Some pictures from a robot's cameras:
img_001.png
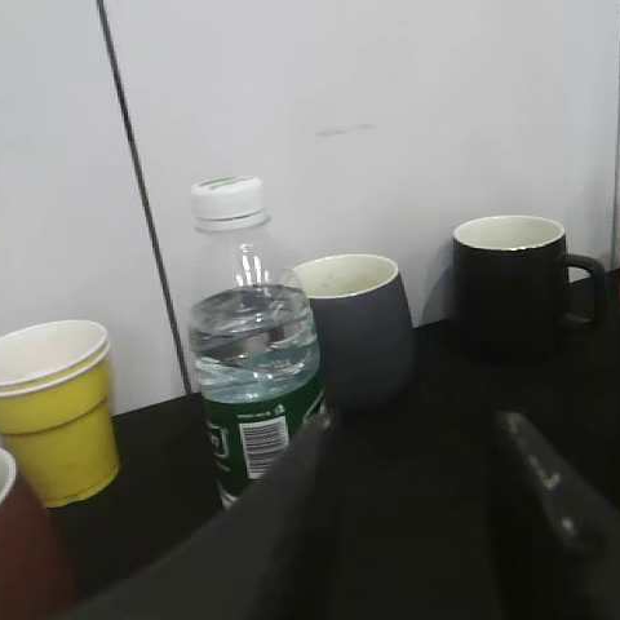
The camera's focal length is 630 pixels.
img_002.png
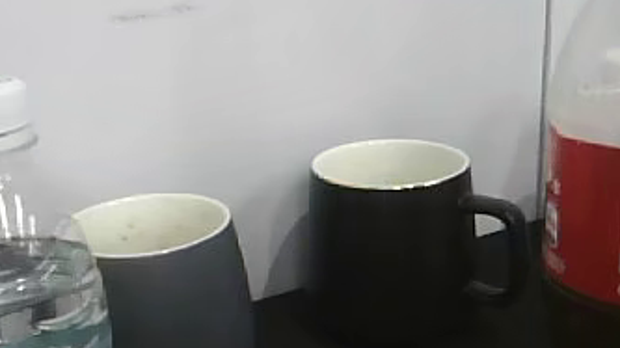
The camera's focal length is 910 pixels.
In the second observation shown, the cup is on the left.
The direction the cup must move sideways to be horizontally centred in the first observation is left.
